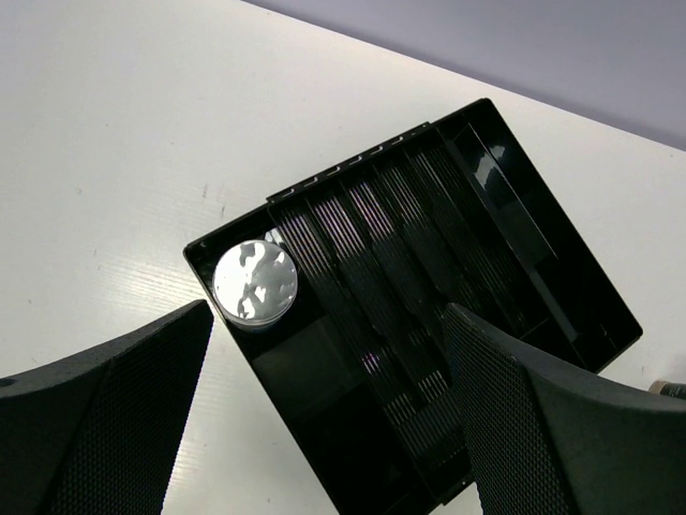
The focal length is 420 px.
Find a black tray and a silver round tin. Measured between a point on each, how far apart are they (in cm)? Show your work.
Black tray: at (442, 215), depth ≈ 48.7 cm
Silver round tin: at (255, 274), depth ≈ 28.7 cm
Difference in the image plane ≈ 18.6 cm
Depth difference = 48.7 - 28.7 = 20.0 cm
Total distance = √(difference in the image plane² + depth difference²) = √(18.6² + 20.0²) = 27.3 cm
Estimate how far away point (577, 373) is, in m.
0.09
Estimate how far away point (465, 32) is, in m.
0.51
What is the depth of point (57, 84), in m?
0.44
